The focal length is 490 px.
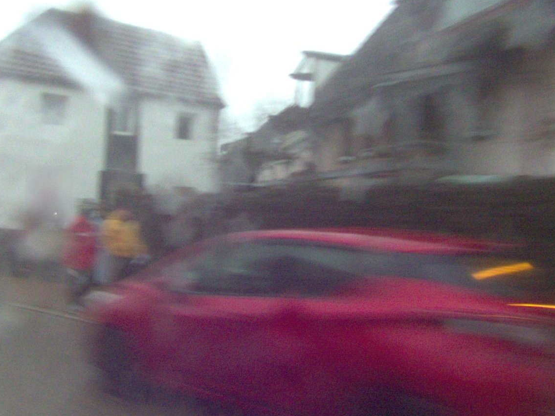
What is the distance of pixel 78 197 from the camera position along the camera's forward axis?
46.5ft

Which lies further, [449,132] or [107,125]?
[107,125]

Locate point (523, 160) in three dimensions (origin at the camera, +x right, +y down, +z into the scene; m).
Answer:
(4.07, -0.78, 8.89)

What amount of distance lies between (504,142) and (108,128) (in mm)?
10724

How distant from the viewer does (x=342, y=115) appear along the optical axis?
33.3ft

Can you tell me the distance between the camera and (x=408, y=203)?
6.19 metres

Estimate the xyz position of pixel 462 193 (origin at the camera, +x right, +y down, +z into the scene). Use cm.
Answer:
(207, -16, 592)

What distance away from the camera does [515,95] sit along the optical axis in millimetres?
9086

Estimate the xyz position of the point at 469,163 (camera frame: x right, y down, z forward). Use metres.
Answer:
(3.58, -0.83, 9.91)

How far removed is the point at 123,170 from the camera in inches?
586

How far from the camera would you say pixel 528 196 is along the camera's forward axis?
5613 millimetres

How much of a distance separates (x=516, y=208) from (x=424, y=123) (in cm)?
605

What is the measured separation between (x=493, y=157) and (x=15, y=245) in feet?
36.3

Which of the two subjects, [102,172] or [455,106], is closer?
[455,106]

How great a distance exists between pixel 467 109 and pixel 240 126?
3.89 m

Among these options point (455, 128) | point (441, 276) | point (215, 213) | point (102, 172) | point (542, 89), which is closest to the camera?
point (441, 276)

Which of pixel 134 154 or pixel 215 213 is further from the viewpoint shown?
pixel 134 154

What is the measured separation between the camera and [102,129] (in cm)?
1456

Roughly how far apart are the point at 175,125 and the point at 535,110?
10.5 metres

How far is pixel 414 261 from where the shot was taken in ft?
9.73

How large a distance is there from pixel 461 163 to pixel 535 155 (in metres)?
1.46

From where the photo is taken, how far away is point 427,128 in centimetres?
1134

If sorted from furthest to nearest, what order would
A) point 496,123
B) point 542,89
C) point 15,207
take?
point 15,207 → point 496,123 → point 542,89
